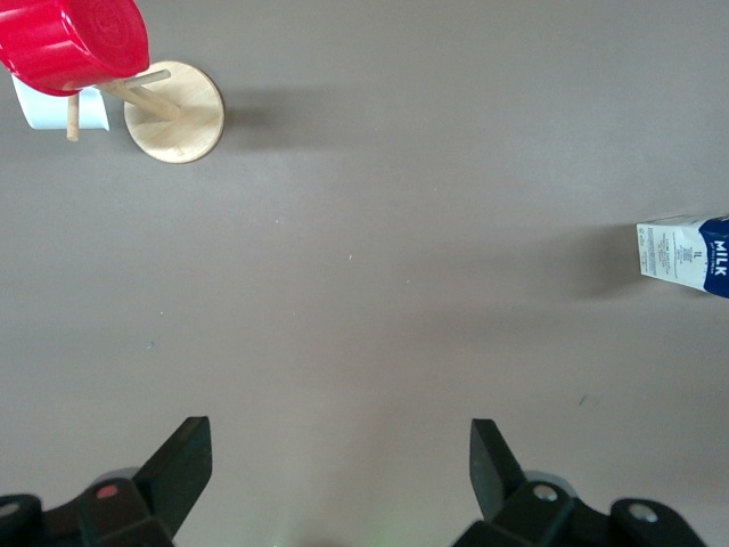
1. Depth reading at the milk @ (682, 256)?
51.6 cm
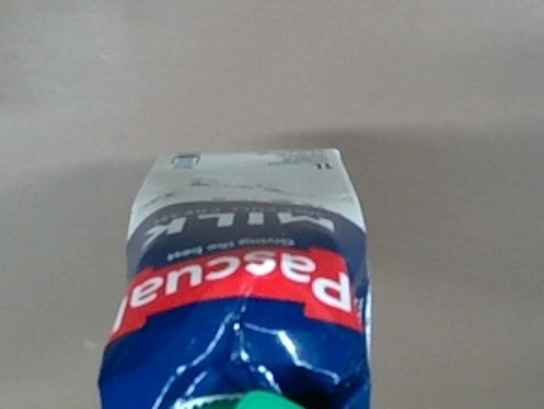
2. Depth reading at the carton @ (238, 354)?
12.8 cm
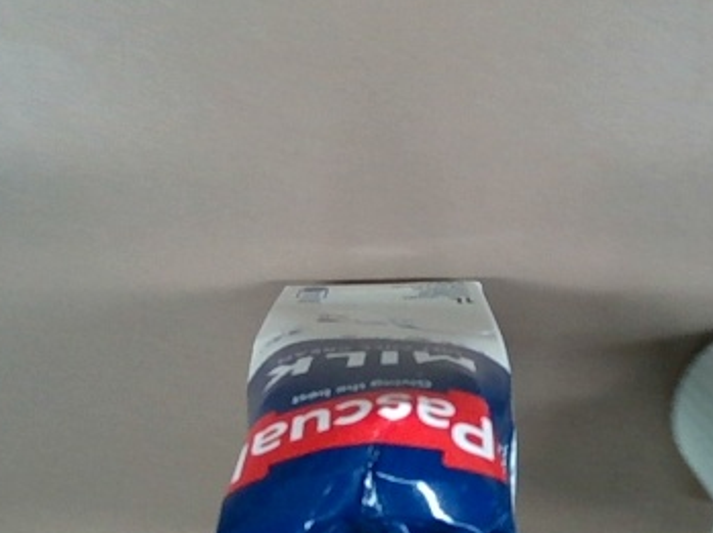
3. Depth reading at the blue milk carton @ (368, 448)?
13.2 cm
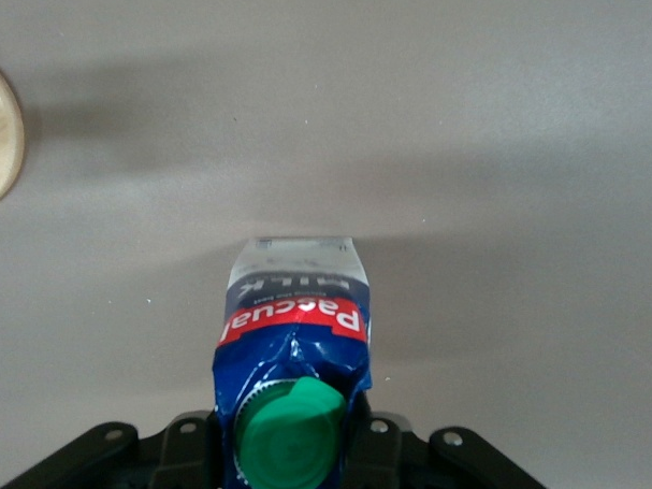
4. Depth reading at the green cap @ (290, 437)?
12.3 cm
